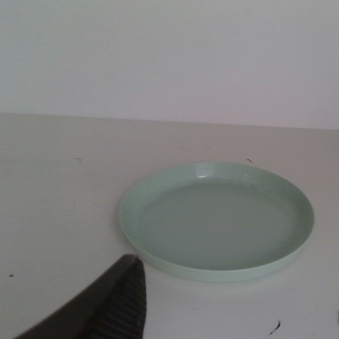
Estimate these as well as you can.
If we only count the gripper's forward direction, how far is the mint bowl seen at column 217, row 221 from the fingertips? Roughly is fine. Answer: 0.28 metres
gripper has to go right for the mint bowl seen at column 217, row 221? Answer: Nope
